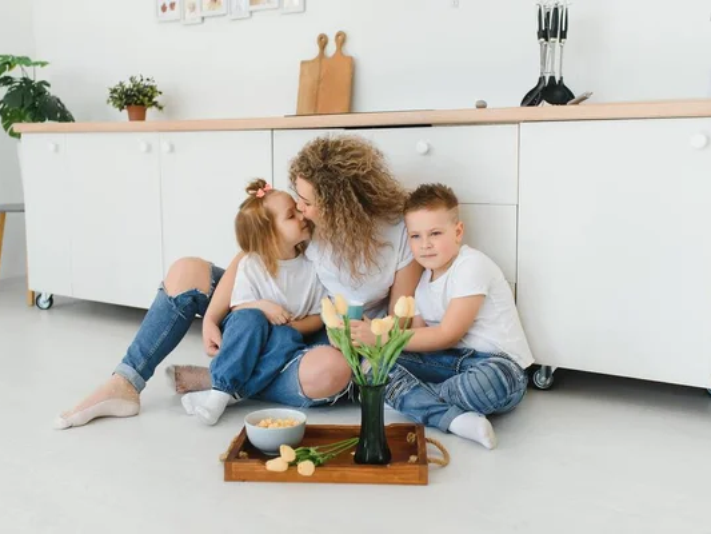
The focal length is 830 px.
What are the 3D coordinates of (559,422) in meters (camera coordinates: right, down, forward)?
(0.50, 0.38, 2.04)

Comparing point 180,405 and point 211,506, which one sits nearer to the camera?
point 211,506

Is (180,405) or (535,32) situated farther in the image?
(535,32)

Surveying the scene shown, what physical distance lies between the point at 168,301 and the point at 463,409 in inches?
32.2

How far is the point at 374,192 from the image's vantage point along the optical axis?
2168 mm

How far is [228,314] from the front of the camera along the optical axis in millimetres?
2250

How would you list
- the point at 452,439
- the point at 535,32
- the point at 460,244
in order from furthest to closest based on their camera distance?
1. the point at 535,32
2. the point at 460,244
3. the point at 452,439

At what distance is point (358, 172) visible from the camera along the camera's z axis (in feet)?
7.00

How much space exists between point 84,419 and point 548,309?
1218 mm

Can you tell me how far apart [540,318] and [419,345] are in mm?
393

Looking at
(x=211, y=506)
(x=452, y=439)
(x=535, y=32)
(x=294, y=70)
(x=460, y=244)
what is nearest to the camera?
(x=211, y=506)

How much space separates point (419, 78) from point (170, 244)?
1064mm

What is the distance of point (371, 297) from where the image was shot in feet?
7.29

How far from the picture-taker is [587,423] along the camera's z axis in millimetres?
2033

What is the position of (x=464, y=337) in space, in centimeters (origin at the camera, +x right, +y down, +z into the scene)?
(28, 18, 213)

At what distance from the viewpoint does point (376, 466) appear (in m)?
1.67

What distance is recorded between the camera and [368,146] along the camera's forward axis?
2.22m

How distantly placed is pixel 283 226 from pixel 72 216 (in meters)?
1.37

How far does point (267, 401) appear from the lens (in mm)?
2205

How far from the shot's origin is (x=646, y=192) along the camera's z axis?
205 centimetres

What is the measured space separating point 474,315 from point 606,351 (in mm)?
392

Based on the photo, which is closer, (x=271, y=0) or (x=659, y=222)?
(x=659, y=222)

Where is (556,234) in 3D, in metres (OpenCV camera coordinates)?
(0.53, -0.09, 2.19)
